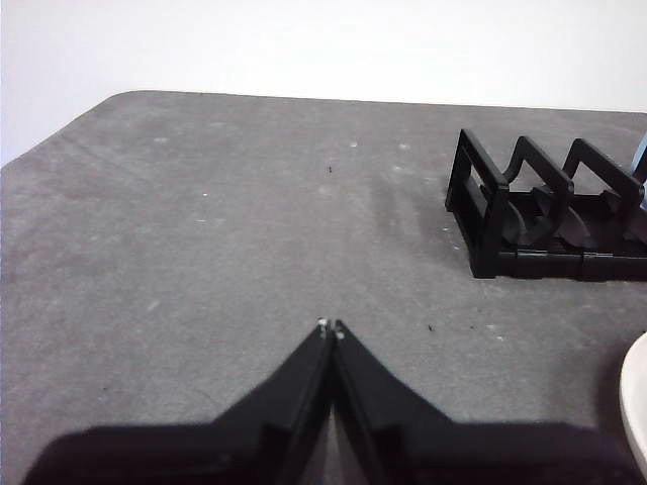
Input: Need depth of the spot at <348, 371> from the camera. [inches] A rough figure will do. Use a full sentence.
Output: The camera sees the spot at <348, 371> at a depth of 4 in.
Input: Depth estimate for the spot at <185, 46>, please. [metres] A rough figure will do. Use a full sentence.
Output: The spot at <185, 46> has a depth from the camera of 0.71 m.
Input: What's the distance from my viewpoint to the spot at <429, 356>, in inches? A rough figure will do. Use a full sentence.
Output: The depth of the spot at <429, 356> is 11 in.
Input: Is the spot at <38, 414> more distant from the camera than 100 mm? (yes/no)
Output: yes
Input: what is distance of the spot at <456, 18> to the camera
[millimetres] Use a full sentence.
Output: The spot at <456, 18> has a depth from the camera of 691 mm.
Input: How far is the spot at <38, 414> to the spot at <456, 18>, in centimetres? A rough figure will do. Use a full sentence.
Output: The Euclidean distance from the spot at <38, 414> to the spot at <456, 18> measures 71 cm.
